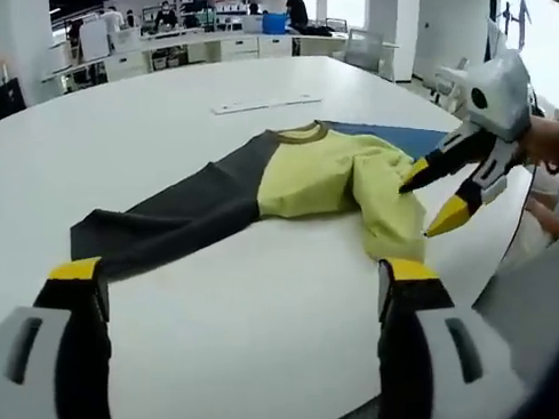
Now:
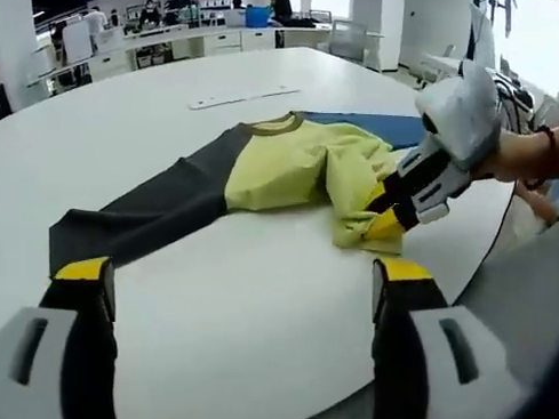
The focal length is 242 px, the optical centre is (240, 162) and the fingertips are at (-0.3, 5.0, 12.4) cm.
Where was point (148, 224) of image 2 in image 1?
[176, 229]
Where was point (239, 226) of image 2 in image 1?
[270, 233]
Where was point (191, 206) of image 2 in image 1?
[222, 211]
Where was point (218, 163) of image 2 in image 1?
[248, 170]
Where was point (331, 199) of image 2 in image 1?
[361, 207]
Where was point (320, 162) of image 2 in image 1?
[348, 172]
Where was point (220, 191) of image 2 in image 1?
[252, 197]
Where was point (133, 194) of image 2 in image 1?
[160, 197]
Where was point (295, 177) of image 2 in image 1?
[327, 185]
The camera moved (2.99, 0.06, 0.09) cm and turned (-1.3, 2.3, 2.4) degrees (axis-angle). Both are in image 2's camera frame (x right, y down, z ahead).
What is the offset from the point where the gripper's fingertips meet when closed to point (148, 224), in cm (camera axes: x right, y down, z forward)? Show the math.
Same point in image 1: (176, 229)
Lens distortion: too large to triangulate
Depth by eye ≈ 27.5 cm
Right of the camera ≈ -11.3 cm
Down from the camera ≈ 7.6 cm
From the fingertips = (right, down, depth) − fingertips = (-11.3, 7.6, 27.5) − (-0.3, 5.0, 12.4) = (-11.0, 2.6, 15.1) cm
Between the fingers? no
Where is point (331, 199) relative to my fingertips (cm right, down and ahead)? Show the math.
Same point in image 1: (361, 207)
Lens distortion: too large to triangulate
Depth by eye ≈ 26.6 cm
Right of the camera ≈ 10.6 cm
Down from the camera ≈ 4.3 cm
From the fingertips = (right, down, depth) − fingertips = (10.6, 4.3, 26.6) − (-0.3, 5.0, 12.4) = (10.9, -0.7, 14.2) cm
Between the fingers? no
